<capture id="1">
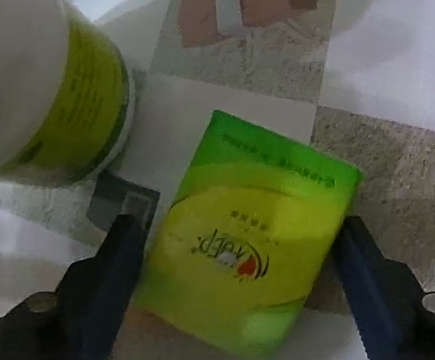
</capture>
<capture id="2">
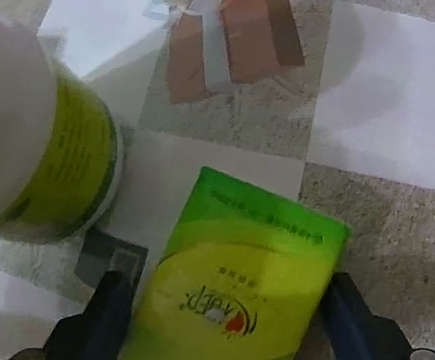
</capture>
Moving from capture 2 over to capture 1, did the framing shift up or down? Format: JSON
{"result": "down"}
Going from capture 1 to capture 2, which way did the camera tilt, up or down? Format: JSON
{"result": "up"}
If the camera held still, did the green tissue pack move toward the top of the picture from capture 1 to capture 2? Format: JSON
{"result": "no"}
